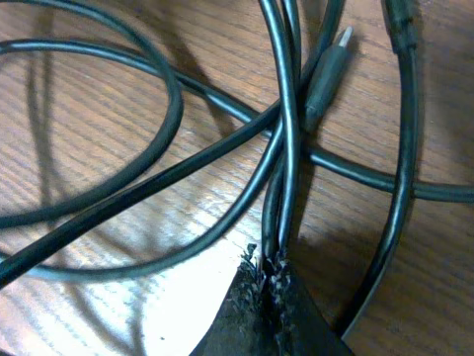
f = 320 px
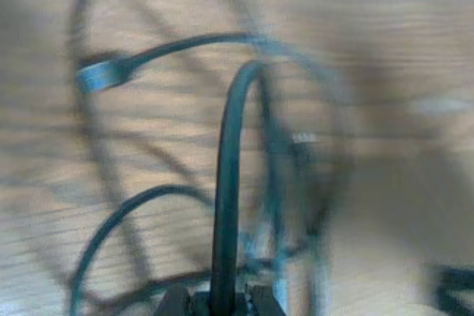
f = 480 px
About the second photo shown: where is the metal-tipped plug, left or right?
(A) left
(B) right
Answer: (A)
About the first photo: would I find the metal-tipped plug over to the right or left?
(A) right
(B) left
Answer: (A)
